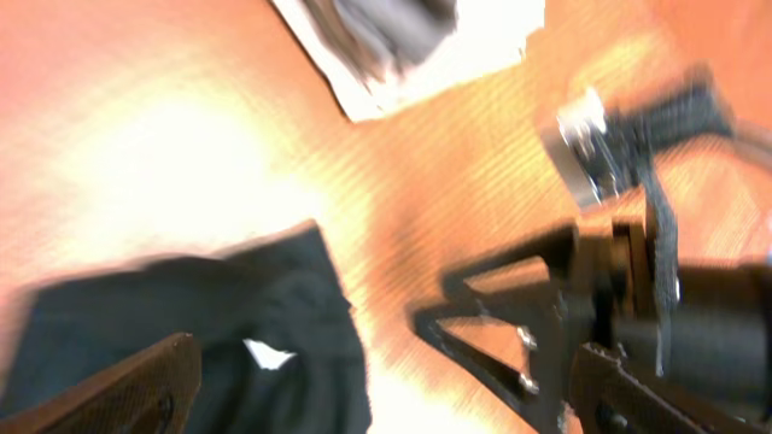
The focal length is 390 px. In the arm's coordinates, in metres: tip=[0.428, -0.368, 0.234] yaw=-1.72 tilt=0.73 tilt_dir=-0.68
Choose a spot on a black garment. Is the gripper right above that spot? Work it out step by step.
Black garment: at (261, 295)
Going straight down, the gripper lands at: (264, 302)
Gap right in the image: about -0.002 m
Gap up in the image: about 0.005 m
Image right, in the arm's axes = (cos(yaw), sin(yaw)) = (cos(-1.72), sin(-1.72)) = (-0.149, -0.989)
Image up, in the arm's axes = (-sin(yaw), cos(yaw)) = (0.989, -0.149)
Move = gap right * image right + gap up * image up = -0.002 * (-0.149, -0.989) + 0.005 * (0.989, -0.149) = (0.005, 0.001) m
Target = tip + move = (0.428, -0.368) + (0.005, 0.001) = (0.433, -0.367) m
Distance to move = sqrt(0.005^2 + 0.001^2) = 0.005 m
Lined up (within 0.02 m)? 0.005 < 0.02, so yes
